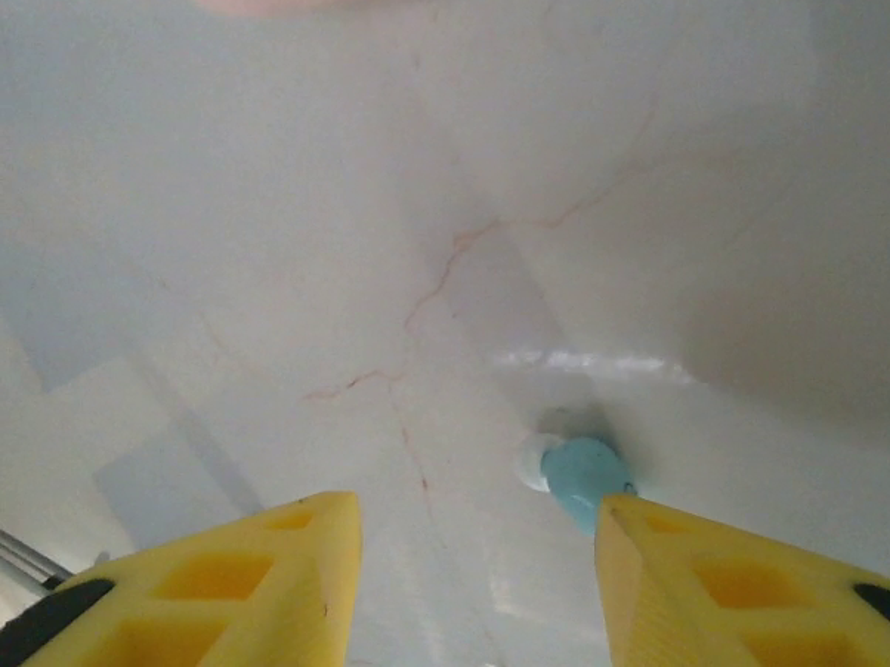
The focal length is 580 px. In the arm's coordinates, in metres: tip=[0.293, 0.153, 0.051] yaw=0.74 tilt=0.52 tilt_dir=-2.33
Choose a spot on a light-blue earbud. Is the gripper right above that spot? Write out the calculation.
Light-blue earbud: at (581, 475)
Where the gripper would land: (566, 399)
Gap right in the image ≈ 0.008 m
Gap up in the image ≈ -0.010 m
Image right, in the arm's axes = (cos(yaw), sin(yaw)) = (cos(0.74), sin(0.74)) = (0.738, 0.674)
Image up, in the arm's axes = (-sin(yaw), cos(yaw)) = (-0.674, 0.738)
Move = gap right · image right + gap up · image up = 0.008 · (0.738, 0.674) + (-0.010) · (-0.674, 0.738) = (0.013, -0.002) m
Goal = tip + move = (0.293, 0.153) + (0.013, -0.002) = (0.306, 0.151) m
Length of the move = √(0.013² + (-0.002)²) = 0.013 m
Lined up (within 0.02 m)? 0.013 < 0.02, so yes
